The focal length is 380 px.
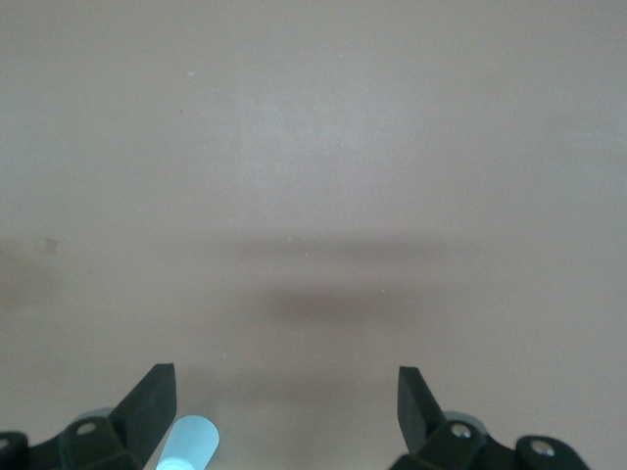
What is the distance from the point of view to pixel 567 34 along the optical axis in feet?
1.630

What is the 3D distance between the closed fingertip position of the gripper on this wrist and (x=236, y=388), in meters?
0.459

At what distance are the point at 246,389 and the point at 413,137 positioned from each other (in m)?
0.443

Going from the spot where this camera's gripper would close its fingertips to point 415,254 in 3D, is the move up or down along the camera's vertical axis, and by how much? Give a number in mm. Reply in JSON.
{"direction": "up", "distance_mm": 35}

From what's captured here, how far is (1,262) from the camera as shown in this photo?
1.802 ft

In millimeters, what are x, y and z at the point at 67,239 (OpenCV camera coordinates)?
(-360, 4, 543)

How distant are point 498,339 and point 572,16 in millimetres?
452

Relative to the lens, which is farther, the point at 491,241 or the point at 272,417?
the point at 272,417

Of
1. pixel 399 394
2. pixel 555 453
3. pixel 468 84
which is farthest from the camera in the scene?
pixel 468 84

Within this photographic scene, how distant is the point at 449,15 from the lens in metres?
0.495

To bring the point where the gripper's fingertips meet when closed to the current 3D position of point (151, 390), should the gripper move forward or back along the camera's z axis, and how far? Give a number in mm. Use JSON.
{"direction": "back", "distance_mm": 36}

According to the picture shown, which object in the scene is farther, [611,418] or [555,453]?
[611,418]

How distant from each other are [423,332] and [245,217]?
0.309 metres

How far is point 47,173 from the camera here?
20.86 inches

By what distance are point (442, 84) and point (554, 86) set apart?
15.2 centimetres

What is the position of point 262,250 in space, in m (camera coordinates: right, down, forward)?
(-0.077, 0.020, 0.543)

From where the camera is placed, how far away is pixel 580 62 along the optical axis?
50.2cm

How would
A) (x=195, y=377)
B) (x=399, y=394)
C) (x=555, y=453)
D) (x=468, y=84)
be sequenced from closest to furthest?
(x=555, y=453)
(x=399, y=394)
(x=468, y=84)
(x=195, y=377)

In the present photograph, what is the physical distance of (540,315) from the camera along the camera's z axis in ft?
1.816

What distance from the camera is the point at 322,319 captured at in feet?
1.829

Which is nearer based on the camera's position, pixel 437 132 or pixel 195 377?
pixel 437 132

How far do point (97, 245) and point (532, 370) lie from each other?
670mm

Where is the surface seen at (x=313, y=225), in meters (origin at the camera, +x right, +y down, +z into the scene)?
(-0.003, -0.015, 0.537)

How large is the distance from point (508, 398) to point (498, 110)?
42.5 centimetres

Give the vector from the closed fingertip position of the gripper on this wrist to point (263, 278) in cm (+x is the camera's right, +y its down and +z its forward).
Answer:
(-6.6, 0.1, 38.5)

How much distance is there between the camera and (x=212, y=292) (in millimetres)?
553

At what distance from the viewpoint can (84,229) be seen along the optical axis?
0.541m
